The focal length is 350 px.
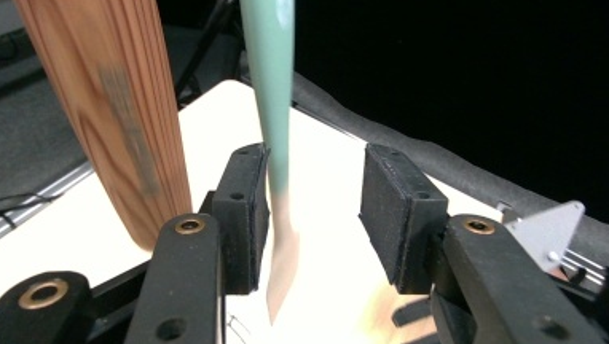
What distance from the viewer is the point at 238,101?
630mm

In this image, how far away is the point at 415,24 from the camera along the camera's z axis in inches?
42.71

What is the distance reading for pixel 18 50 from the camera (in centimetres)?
161.9

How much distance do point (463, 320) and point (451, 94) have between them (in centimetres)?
125.0

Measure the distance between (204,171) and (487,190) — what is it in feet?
3.854

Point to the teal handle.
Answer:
[270, 70]

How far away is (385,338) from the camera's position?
397 millimetres

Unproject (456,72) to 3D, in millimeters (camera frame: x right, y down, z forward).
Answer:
(487, -320, 1125)

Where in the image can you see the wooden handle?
(106, 102)

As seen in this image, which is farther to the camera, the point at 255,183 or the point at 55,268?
the point at 55,268

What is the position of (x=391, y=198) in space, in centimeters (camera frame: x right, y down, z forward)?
(2.2, 0.7, 9.1)

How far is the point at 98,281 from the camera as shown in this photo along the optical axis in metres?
0.394

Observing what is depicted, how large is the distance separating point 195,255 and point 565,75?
3.967ft

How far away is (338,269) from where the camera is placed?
1.455 ft

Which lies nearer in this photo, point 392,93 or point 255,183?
point 255,183

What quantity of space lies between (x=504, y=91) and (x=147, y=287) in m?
1.250

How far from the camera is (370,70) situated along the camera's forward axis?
4.269 ft

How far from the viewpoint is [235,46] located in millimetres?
1190

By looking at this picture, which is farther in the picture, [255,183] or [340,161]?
[340,161]
